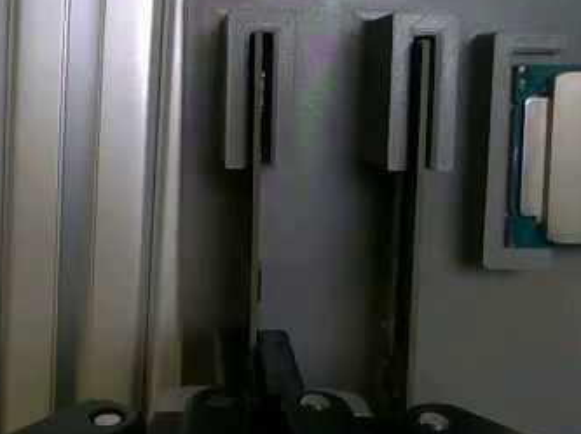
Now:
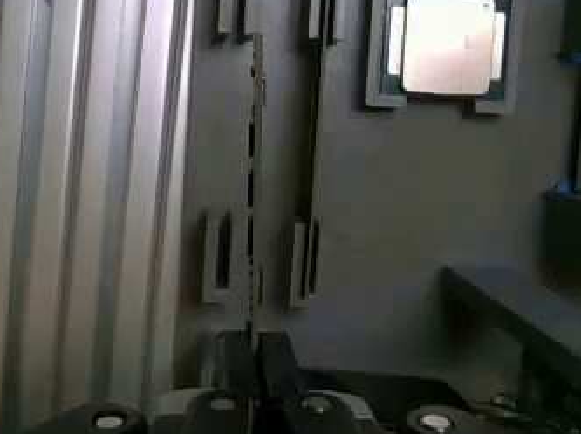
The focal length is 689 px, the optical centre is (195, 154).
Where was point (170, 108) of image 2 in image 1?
[150, 269]
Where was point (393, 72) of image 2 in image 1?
[530, 210]
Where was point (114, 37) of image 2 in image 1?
[51, 157]
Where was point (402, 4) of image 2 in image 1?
[543, 93]
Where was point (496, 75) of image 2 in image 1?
out of view
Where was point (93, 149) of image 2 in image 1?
[27, 339]
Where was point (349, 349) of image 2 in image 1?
out of view
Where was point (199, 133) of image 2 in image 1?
[200, 313]
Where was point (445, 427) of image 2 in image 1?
on the gripper
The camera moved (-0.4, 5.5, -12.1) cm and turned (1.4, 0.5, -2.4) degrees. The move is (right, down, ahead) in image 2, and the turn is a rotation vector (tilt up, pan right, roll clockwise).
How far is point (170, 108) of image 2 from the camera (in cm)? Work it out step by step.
Match in image 1: (150, 269)
Lens distortion: small
With the camera's turn undone = (150, 269) rotated by (-1.4, -0.5, 2.4) degrees = (139, 284)
Parallax in y = 284 - 108 = 176 px
Pixels from centre = 284 - 154 = 130 px
Depth = (focal length * move down - pixels from centre * move ahead) / parallax = (689 * 5.5 - 130 * (-12.1)) / 176 = (3789.5 - (-1573)) / 176 = 5362.5 / 176 = 30.5 cm
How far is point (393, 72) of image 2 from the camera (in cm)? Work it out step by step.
Match in image 1: (530, 210)
Lens distortion: small
With the camera's turn undone = (530, 210) rotated by (-1.4, -0.5, 2.4) degrees = (520, 241)
Parallax in y = 241 - 72 = 169 px
Pixels from centre = 241 - 154 = 87 px
Depth = (focal length * move down - pixels from centre * move ahead) / parallax = (689 * 5.5 - 87 * (-12.1)) / 169 = (3789.5 - (-1052.7)) / 169 = 4842.2 / 169 = 28.7 cm
